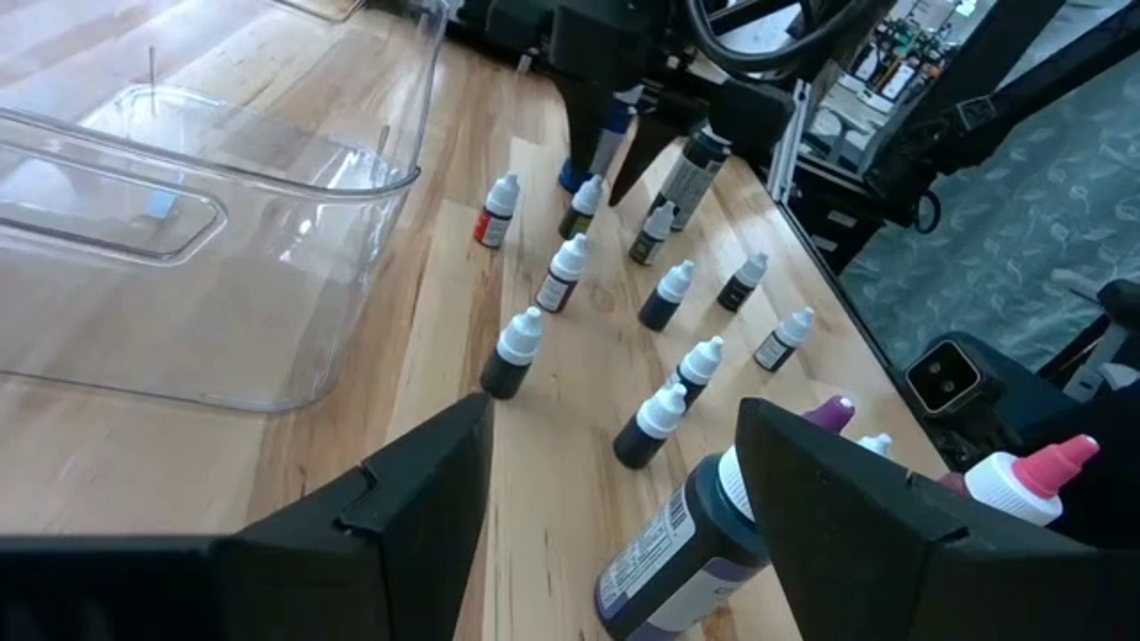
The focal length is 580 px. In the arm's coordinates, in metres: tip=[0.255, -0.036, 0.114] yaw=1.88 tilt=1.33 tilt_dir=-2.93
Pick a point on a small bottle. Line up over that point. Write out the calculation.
Small bottle: at (663, 301)
Going straight down, the gripper lands: below the image
Gap right in the image ≈ 0.082 m
Gap up in the image ≈ 0.220 m
Image right, in the arm's axes = (cos(yaw), sin(yaw)) = (cos(1.88), sin(1.88)) = (-0.304, 0.953)
Image up, in the arm's axes = (-sin(yaw), cos(yaw)) = (-0.953, -0.304)
Move = gap right × image right + gap up × image up = 0.082 × (-0.304, 0.953) + 0.220 × (-0.953, -0.304) = (-0.235, 0.011) m
Target = tip + move = (0.255, -0.036) + (-0.235, 0.011) = (0.020, -0.025) m
Length of the move = √((-0.235)² + 0.011²) = 0.235 m
Lined up to begin with (within 0.02 m)? 0.235 ≥ 0.02, so no
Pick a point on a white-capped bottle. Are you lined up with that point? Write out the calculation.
White-capped bottle: at (789, 335)
Going straight down, the gripper lands: below the image
Gap right in the image ≈ 0.169 m
Gap up in the image ≈ 0.219 m
Image right, in the arm's axes = (cos(yaw), sin(yaw)) = (cos(1.88), sin(1.88)) = (-0.304, 0.953)
Image up, in the arm's axes = (-sin(yaw), cos(yaw)) = (-0.953, -0.304)
Move = gap right × image right + gap up × image up = 0.169 × (-0.304, 0.953) + 0.219 × (-0.953, -0.304) = (-0.260, 0.094) m
Target = tip + move = (0.255, -0.036) + (-0.260, 0.094) = (-0.005, 0.058) m
Length of the move = √((-0.260)² + 0.094²) = 0.276 m
Lined up (within 0.02 m)? 0.276 ≥ 0.02, so no
